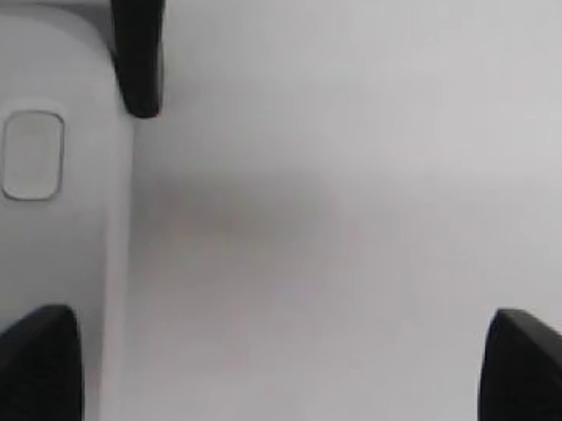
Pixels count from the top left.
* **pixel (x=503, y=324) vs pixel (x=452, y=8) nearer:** Pixel (x=503, y=324).
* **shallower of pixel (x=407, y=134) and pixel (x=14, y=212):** Pixel (x=14, y=212).
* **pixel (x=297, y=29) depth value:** 18.8 cm.
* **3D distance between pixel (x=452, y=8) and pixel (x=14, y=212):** 11.5 cm.
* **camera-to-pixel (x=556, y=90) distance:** 19.1 cm.
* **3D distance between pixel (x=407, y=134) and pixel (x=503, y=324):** 8.2 cm.
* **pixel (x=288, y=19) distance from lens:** 18.8 cm.
